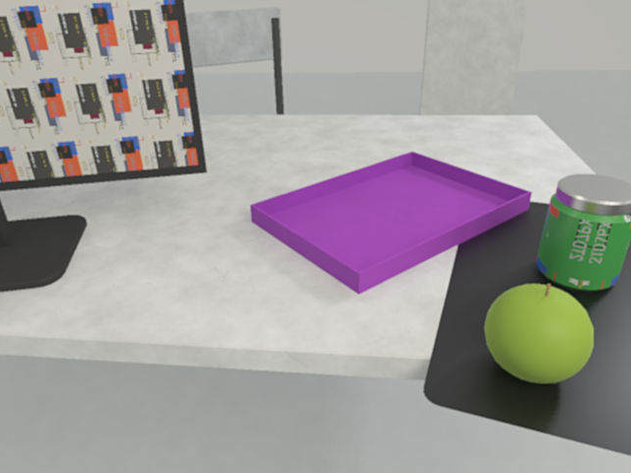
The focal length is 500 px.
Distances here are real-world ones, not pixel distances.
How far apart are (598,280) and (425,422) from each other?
0.81 metres

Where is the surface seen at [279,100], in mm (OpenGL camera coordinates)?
(-128, 485, -1775)

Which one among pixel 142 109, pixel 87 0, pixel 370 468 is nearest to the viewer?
pixel 87 0

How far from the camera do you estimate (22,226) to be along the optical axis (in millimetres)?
664

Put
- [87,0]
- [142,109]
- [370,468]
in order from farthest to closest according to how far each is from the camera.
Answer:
1. [370,468]
2. [142,109]
3. [87,0]

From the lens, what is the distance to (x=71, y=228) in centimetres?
65.6

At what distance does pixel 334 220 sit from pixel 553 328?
345 millimetres

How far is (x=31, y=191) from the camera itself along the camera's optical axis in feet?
2.59

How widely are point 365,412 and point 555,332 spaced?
3.109 feet

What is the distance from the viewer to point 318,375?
1360 millimetres

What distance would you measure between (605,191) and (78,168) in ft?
1.86

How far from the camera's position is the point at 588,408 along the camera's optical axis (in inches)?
15.55

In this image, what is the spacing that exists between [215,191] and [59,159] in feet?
0.82

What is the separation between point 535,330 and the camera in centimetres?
38.1

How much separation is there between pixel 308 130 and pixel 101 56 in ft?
1.81

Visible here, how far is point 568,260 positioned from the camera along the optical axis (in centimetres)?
51.7

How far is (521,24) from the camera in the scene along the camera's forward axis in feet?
7.63

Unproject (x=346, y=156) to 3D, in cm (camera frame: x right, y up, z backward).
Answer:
(5.5, 14.4, -89.7)

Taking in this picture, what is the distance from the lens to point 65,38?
0.51 m

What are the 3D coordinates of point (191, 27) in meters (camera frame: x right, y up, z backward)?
(-0.391, 0.661, -1.571)

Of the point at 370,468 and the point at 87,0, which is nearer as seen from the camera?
the point at 87,0

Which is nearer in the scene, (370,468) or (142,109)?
(142,109)
